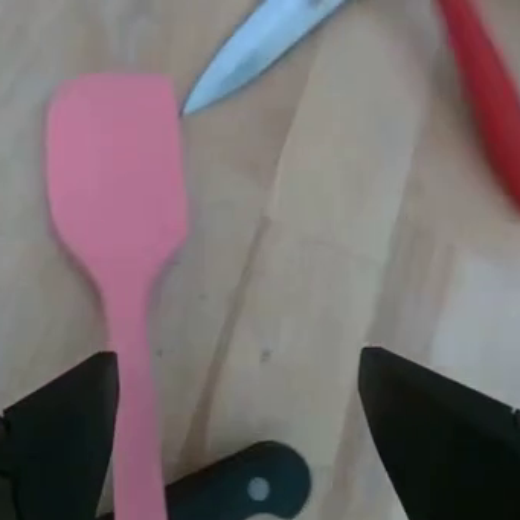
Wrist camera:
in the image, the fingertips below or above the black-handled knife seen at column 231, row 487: Above.
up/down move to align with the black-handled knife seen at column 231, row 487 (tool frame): Down by 4 centimetres.
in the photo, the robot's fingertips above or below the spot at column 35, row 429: Above.
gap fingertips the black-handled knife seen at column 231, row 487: 4 centimetres.
